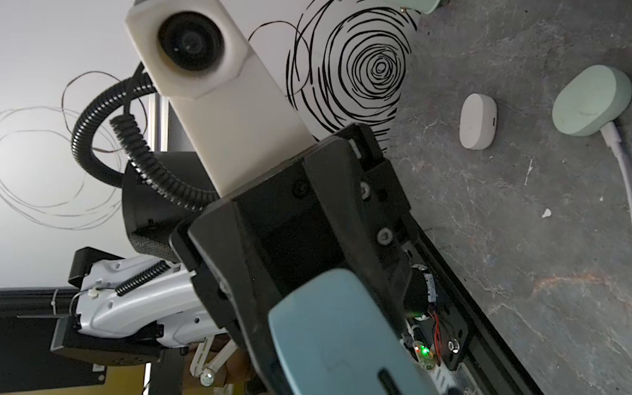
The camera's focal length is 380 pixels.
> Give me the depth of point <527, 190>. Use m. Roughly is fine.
0.36 m
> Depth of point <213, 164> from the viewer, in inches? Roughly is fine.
6 in
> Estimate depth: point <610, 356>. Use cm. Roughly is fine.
26 cm
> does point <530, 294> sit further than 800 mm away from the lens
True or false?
False
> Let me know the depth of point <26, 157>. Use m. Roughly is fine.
0.67 m
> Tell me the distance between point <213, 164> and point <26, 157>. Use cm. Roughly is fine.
65 cm
